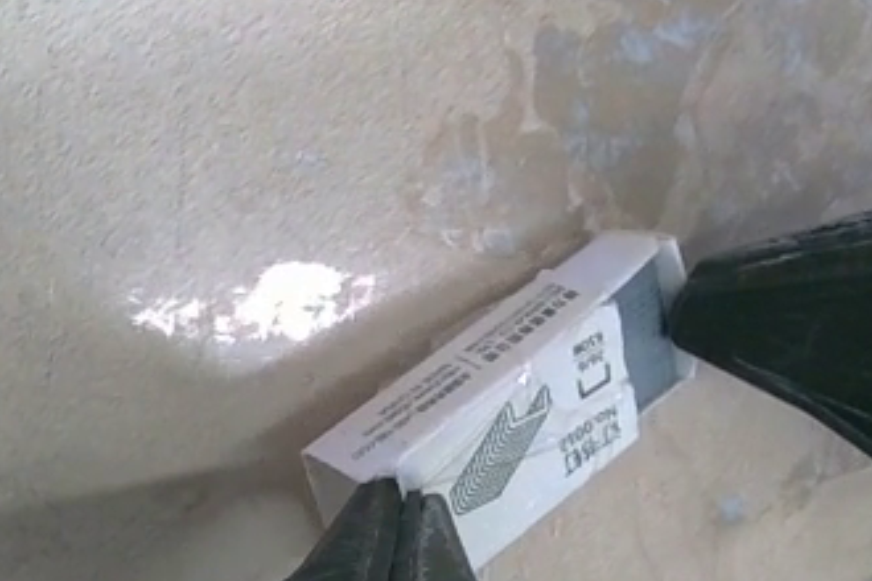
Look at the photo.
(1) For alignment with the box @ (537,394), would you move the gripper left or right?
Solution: right
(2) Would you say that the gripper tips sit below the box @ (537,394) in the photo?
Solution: yes
